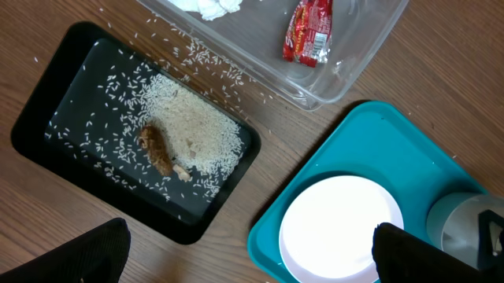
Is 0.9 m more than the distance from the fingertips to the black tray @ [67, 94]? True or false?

true

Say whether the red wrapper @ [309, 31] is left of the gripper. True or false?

false

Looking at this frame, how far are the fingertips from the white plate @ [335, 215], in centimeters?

It measures 32.6 cm.

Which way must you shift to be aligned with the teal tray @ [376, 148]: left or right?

It's right for the teal tray @ [376, 148].

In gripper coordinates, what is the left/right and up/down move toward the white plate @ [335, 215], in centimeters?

The in-plane displacement from the gripper axis to the white plate @ [335, 215] amounts to 12.4 cm to the right and 19.7 cm down.

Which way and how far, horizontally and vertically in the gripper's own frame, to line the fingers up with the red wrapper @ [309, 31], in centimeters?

You'd move 7.0 cm to the right and 5.6 cm up.

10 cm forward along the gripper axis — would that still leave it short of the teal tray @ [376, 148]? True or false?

true

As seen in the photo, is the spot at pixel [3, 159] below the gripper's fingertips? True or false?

False.

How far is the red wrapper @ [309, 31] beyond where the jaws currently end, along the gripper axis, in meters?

0.279 m along the approach axis.

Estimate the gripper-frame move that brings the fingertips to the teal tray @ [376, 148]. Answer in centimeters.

The TCP reaches the teal tray @ [376, 148] after a tool-frame translation of 18.3 cm to the right, 10.3 cm down and 26.6 cm forward.

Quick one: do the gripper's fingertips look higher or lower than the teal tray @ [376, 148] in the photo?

The gripper's fingertips are lower in the photo.

